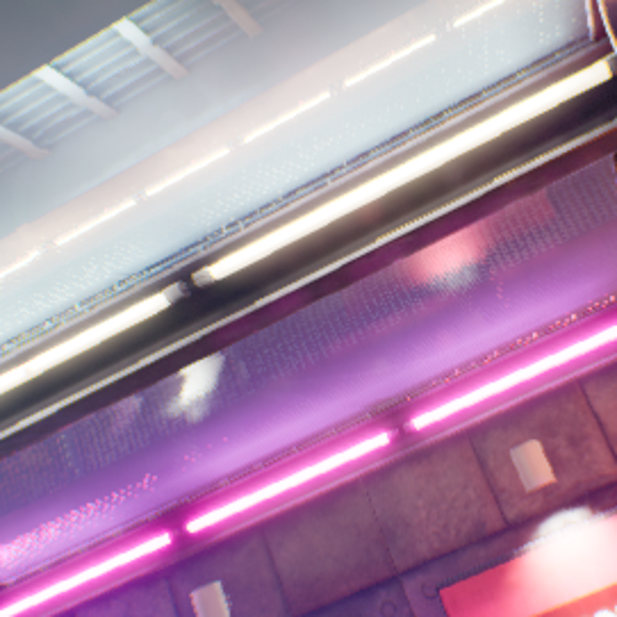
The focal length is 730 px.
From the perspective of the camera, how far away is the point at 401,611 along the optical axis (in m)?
7.17

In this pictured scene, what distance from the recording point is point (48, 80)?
14.3 metres

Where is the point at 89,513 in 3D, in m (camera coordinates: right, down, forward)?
(-2.38, 2.30, 8.80)

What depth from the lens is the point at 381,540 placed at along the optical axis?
289 inches

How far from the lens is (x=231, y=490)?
7.05 m

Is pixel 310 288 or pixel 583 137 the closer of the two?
pixel 583 137

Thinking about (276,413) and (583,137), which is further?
(276,413)

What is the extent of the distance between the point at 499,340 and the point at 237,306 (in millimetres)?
4094

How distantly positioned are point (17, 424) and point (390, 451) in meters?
3.26

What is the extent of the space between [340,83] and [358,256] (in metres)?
12.3

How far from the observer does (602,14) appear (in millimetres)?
2917

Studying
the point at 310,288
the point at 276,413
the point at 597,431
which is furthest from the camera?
the point at 276,413

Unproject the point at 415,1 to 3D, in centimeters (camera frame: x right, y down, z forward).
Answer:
(211, -589, 1357)

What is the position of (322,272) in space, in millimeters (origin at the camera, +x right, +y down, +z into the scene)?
(92, -182, 3555)

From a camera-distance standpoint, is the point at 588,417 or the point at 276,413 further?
the point at 276,413

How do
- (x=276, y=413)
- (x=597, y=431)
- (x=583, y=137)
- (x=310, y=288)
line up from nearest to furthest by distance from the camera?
(x=583, y=137)
(x=310, y=288)
(x=597, y=431)
(x=276, y=413)

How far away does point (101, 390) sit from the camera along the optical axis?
157 inches

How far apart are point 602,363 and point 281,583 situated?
406 centimetres

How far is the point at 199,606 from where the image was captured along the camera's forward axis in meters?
7.56

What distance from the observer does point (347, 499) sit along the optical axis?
7548 mm

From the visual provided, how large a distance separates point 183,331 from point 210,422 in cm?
458

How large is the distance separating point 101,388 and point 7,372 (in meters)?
0.74

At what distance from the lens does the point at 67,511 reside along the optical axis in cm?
893
